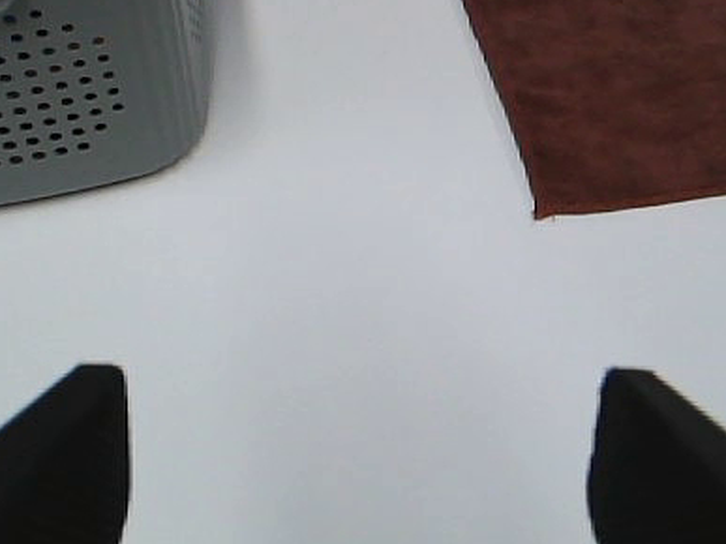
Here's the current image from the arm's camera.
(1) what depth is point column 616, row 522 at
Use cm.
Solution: about 11.5 cm
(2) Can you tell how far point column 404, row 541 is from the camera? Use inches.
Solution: about 14.5 in
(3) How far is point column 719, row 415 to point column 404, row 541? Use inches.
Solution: about 5.6 in
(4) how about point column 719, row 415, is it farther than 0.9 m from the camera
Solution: no
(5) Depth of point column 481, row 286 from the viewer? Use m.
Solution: about 0.436 m
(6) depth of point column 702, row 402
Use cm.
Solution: about 40.1 cm
